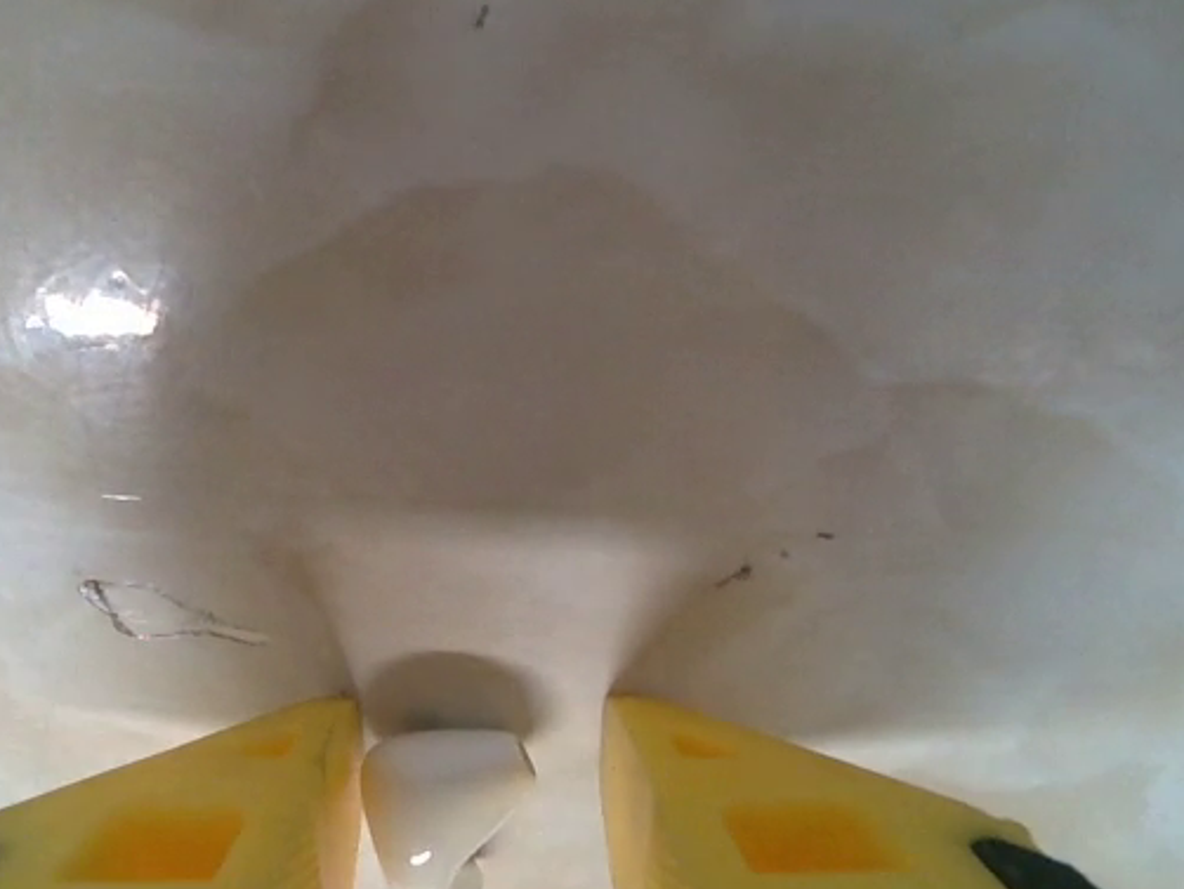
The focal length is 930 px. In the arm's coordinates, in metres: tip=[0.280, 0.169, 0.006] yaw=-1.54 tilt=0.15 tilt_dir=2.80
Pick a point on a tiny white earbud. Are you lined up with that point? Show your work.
Tiny white earbud: at (442, 810)
Going straight down, the gripper lands at: (483, 742)
Gap right in the picture ~ -0.003 m
Gap up in the picture ~ -0.001 m
Picture right, in the arm's axes = (cos(yaw), sin(yaw)) = (cos(-1.54), sin(-1.54)) = (0.031, -1.000)
Picture up, in the arm's axes = (-sin(yaw), cos(yaw)) = (1.000, 0.031)
Move = gap right * picture right + gap up * picture up = -0.003 * (0.031, -1.000) + (-0.001) * (1.000, 0.031) = (-0.001, 0.003) m
New position = tip + move = (0.280, 0.169) + (-0.001, 0.003) = (0.279, 0.172) m
Length of the move = sqrt((-0.001)**2 + 0.003**2) = 0.003 m
Lined up (within 0.02 m)? 0.003 < 0.02, so yes
